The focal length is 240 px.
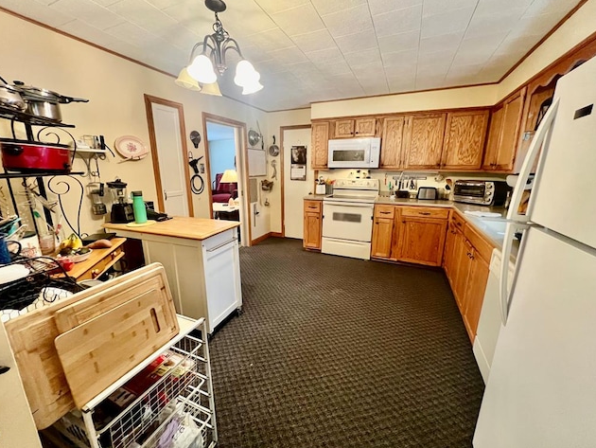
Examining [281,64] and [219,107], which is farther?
[219,107]

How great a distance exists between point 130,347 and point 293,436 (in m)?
1.02

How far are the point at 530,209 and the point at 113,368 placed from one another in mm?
1606

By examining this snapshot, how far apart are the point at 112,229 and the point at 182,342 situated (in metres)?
1.20

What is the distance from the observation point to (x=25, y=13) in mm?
1656

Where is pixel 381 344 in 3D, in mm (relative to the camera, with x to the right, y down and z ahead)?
(691, 987, 1970)

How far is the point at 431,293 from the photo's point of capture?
9.07 feet

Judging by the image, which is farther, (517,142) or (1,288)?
(517,142)

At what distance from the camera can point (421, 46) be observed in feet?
6.99

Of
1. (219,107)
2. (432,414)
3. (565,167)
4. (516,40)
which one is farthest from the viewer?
(219,107)

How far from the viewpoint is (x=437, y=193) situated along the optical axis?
3.62 m

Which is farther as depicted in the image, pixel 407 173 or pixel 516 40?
pixel 407 173

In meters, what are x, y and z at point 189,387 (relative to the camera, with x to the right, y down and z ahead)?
(-0.60, 0.91, 1.34)

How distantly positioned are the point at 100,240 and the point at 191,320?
4.24 feet

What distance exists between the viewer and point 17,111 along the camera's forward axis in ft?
3.81

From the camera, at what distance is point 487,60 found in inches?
95.3

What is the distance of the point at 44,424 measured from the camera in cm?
66

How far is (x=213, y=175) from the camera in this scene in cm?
769

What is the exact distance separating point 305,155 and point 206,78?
3005 millimetres

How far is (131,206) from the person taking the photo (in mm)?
2228

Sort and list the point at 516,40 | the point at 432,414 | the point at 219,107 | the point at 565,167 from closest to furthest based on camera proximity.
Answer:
the point at 565,167, the point at 432,414, the point at 516,40, the point at 219,107

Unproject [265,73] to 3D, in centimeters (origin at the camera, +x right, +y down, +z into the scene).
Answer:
(-37, -170, 270)

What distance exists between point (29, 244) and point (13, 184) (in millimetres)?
612
